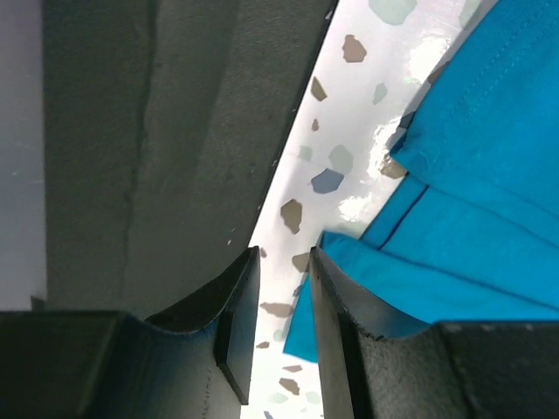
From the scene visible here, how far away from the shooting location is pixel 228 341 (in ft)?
0.248

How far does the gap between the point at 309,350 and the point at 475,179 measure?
143mm

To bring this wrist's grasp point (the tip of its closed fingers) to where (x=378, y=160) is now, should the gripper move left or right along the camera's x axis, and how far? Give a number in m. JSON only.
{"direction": "right", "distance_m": 0.043}

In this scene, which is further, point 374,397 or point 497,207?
point 497,207

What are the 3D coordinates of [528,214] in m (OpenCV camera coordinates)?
(0.112, 0.000, 0.157)

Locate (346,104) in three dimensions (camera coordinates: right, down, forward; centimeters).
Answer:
(2.5, -4.7, 14.6)

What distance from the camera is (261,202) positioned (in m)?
0.174

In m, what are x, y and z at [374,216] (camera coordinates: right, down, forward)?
(0.043, 0.001, 0.170)

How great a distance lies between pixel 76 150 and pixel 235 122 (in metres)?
0.082

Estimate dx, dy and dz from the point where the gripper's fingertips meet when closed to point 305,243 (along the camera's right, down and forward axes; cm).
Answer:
(1.1, -0.2, 3.4)

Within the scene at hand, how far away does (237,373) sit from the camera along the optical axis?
90 mm

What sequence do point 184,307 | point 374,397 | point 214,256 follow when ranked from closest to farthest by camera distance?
1. point 374,397
2. point 184,307
3. point 214,256

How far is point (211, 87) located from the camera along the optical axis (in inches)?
5.78

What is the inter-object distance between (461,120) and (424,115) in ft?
0.051

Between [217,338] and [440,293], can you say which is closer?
[217,338]

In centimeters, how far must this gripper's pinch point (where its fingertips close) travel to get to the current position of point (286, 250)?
3.8

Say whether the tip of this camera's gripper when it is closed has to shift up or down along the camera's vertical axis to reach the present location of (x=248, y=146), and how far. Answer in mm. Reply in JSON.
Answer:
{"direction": "up", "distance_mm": 50}

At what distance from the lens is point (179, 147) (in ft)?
0.530

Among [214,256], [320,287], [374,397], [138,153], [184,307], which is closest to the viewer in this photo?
[374,397]

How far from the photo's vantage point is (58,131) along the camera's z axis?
6.45 inches

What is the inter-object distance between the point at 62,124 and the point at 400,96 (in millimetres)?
155

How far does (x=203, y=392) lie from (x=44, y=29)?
16.1cm

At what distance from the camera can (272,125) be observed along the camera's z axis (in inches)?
6.03

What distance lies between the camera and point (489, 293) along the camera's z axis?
0.592 ft

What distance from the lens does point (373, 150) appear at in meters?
0.154

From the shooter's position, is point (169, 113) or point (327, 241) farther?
point (327, 241)
